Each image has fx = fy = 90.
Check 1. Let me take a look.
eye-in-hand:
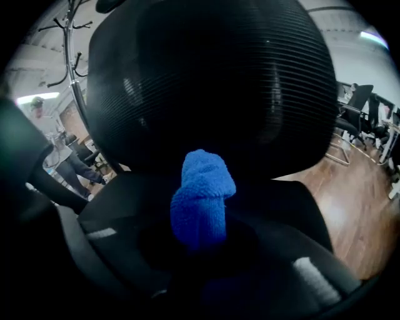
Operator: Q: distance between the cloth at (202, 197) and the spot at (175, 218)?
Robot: Around 0.03 m.
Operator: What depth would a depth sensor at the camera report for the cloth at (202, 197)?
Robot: Close to 0.07 m.
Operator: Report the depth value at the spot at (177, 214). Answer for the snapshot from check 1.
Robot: It's 0.07 m away.
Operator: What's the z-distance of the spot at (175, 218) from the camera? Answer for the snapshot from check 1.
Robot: I'd estimate 0.07 m.
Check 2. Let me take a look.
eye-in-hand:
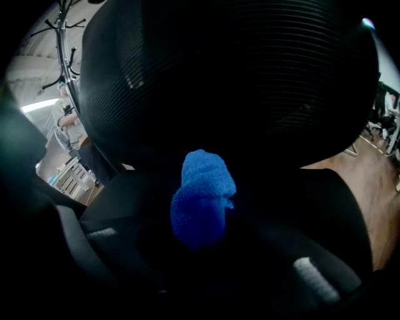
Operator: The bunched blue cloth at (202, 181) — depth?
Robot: Close to 0.07 m.
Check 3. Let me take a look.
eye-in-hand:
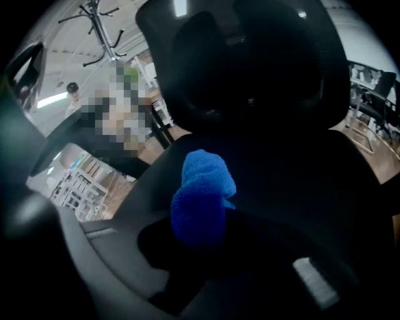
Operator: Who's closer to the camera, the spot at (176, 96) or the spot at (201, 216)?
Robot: Going with the spot at (201, 216).
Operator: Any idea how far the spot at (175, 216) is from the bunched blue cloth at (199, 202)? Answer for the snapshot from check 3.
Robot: ~0.02 m
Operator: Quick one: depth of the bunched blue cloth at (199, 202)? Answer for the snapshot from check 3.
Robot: It's about 0.07 m away.
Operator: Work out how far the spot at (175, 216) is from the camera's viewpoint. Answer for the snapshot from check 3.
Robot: Maybe 0.07 m.
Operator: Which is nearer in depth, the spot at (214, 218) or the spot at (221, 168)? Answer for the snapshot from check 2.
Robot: The closer one is the spot at (214, 218).
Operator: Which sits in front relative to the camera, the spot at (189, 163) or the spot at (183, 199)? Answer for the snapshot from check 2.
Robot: The spot at (183, 199), I think.
